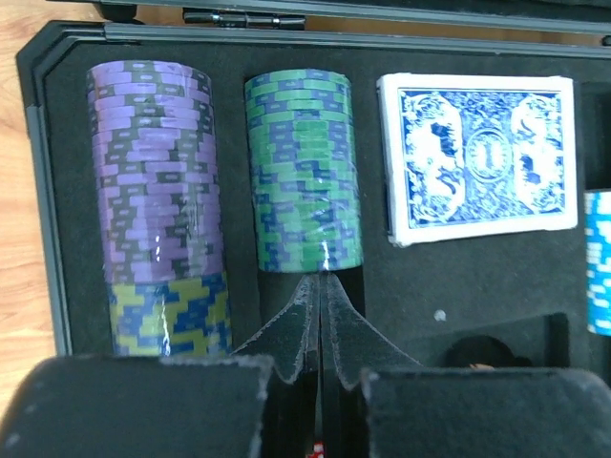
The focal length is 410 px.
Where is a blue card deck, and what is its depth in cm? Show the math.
Position in the image: (478, 129)
Edge pixels: (474, 76), (486, 235)
Size in the image = sqrt((486 - 474)**2 + (235 - 76)**2) = 159 px
Real size ~ 6.5 cm
Depth = focal length * real size / size in the image = 410 * 6.5 / 159 = 16.8 cm
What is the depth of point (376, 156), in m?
0.162
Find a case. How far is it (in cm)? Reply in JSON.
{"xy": [500, 281], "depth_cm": 18.1}
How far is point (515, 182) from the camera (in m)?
0.174
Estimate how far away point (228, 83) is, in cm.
14.5
